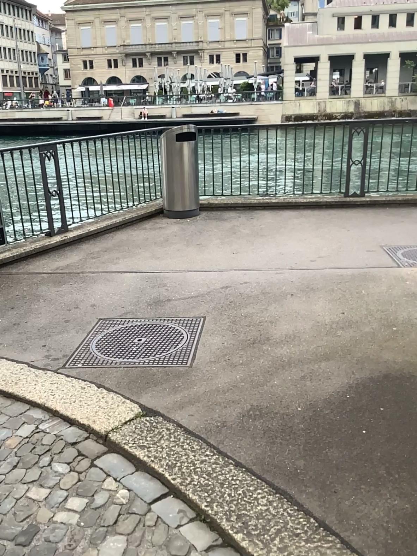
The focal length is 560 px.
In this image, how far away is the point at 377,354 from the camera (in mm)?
3336

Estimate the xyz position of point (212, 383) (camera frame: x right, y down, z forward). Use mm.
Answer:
(25, 589, 3142)

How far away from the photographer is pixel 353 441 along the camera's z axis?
8.35ft

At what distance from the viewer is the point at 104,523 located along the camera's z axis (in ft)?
7.15

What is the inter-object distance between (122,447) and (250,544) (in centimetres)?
86

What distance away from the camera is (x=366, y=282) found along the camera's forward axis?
177 inches

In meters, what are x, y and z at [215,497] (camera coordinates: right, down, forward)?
(0.03, 0.89, 2.29)

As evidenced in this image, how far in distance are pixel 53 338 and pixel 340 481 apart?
7.39 ft

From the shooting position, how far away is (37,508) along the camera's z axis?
7.45ft

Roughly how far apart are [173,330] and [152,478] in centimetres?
151

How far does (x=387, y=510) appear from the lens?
2133 millimetres

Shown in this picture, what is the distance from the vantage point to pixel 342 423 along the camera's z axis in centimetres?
269

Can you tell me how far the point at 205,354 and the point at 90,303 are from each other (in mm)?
1309

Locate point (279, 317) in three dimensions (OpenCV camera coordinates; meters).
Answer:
(0.50, 0.28, 3.96)

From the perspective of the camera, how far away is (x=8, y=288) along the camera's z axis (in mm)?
4854

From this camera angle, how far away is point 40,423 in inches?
114
